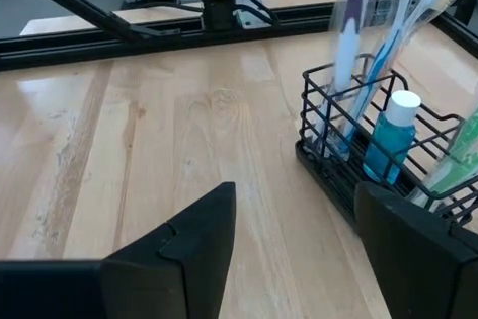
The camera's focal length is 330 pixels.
Sliding the white cap at (405, 101) straight sideways out of the frame, which way is the shorter trip, right or left?
right
If a crop mistakenly cut the blue bottle at (394, 133) out of the photo, which half was removed, left or right?
right
